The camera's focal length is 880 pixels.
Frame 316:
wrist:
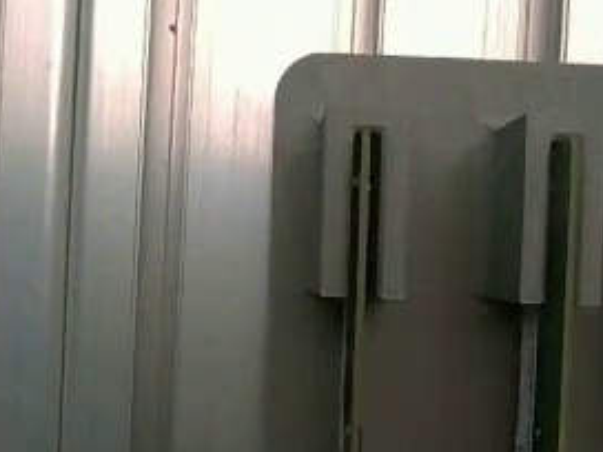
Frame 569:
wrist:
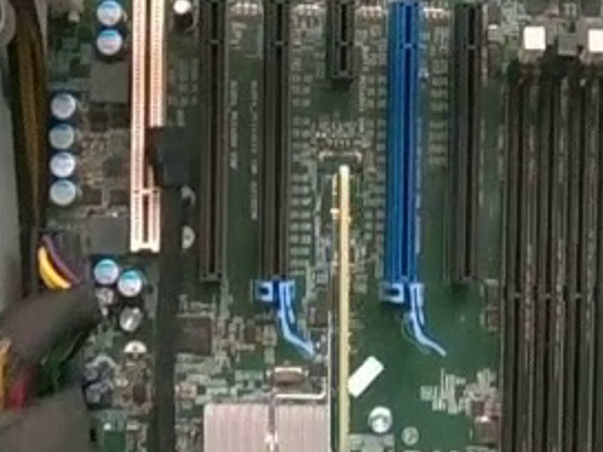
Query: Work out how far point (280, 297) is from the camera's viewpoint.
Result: Roughly 10.8 inches
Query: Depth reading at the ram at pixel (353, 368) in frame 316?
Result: Roughly 6.5 inches
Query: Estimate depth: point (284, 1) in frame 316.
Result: Roughly 7.4 inches
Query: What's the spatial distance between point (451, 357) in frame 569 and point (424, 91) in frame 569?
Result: Roughly 3.5 inches
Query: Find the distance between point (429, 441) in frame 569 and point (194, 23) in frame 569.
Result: Roughly 6.3 inches
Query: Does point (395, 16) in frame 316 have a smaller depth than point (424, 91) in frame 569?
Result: Yes
